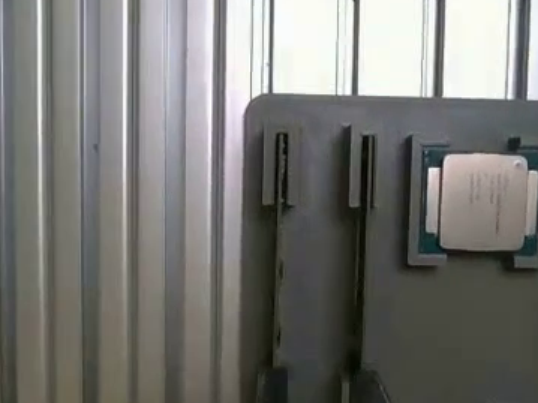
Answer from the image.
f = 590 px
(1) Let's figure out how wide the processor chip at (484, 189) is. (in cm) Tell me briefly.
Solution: Edge to edge, the processor chip at (484, 189) spans 3.9 cm.
